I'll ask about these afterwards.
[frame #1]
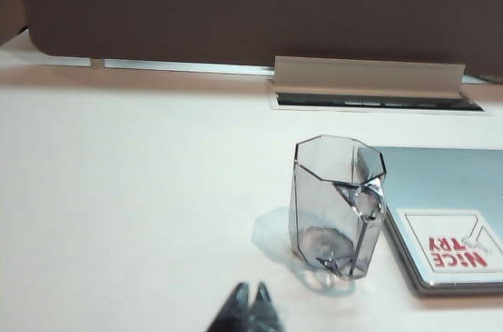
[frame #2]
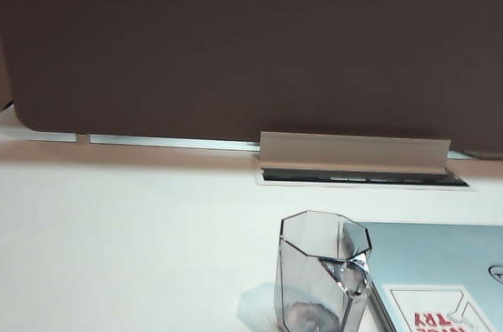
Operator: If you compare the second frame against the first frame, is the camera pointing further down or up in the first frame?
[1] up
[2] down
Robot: 2
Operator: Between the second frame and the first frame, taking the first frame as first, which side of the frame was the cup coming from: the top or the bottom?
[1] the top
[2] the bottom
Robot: 1
